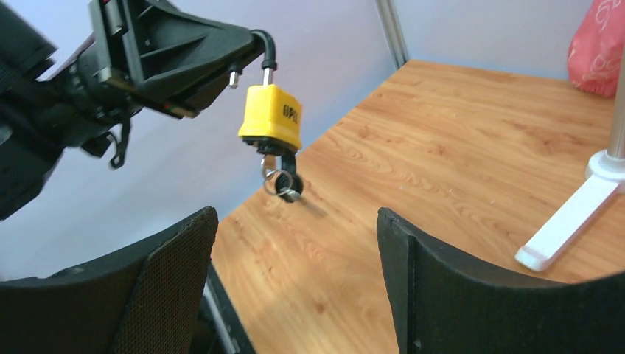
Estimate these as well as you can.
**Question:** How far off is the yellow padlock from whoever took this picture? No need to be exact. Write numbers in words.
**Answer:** one hundred ninety-three millimetres

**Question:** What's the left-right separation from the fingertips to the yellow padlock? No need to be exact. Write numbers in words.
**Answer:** left by seventeen millimetres

